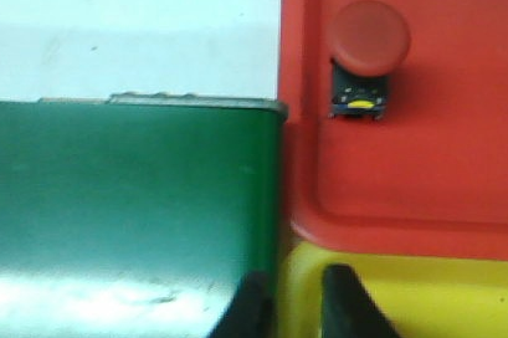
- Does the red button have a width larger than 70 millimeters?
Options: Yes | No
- No
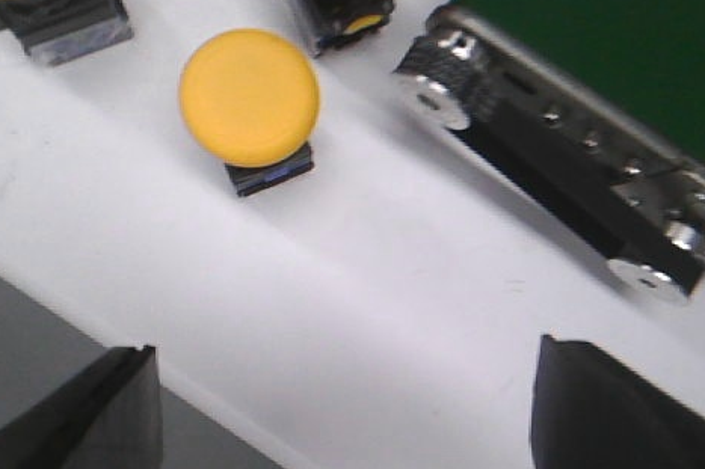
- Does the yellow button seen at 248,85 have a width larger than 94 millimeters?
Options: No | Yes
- No
